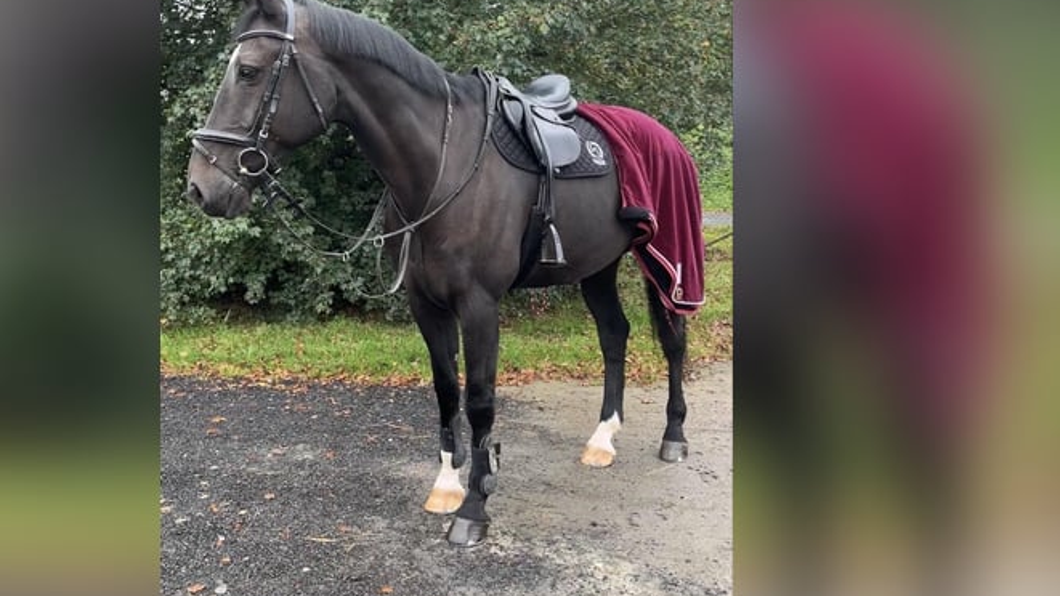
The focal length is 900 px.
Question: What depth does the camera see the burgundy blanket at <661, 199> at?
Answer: Seen from the camera, the burgundy blanket at <661, 199> lies at a depth of 395.5 cm.

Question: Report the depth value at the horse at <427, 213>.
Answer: The depth of the horse at <427, 213> is 314.1 cm.

